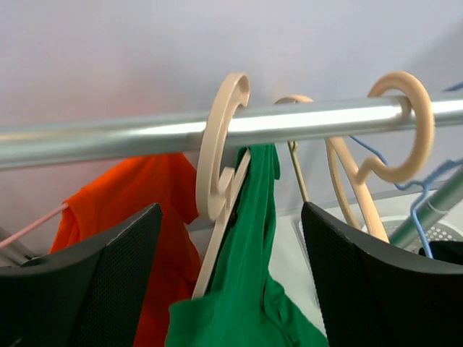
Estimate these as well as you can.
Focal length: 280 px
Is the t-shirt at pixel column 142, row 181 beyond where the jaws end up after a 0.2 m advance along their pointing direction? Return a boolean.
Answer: False
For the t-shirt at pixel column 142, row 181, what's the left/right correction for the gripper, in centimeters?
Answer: Left: 10.0 cm
